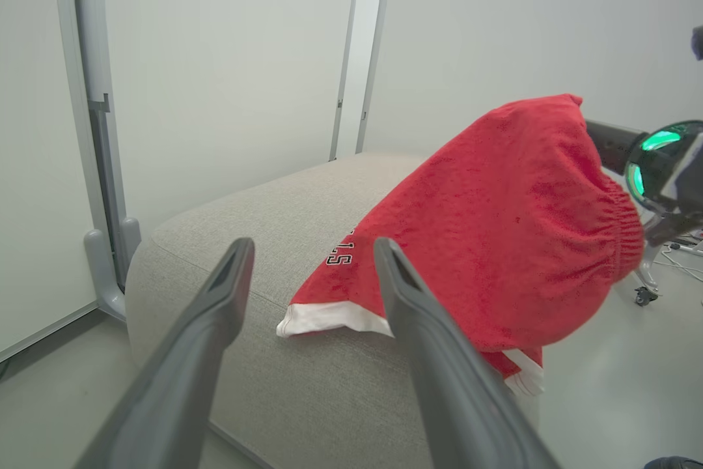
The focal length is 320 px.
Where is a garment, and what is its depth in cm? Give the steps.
Position in the image: (511, 222)
Edge pixels: (395, 187), (566, 334)
Span in the image = sqrt((566 - 395)**2 + (334 - 187)**2) = 225 px
Actual span ~ 14.3 cm
Distance from the camera = focal length * actual span / span in the image = 320 * 14.3 / 225 = 20.3 cm
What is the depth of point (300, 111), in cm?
118.7
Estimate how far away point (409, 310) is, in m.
0.07
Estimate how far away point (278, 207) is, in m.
0.52
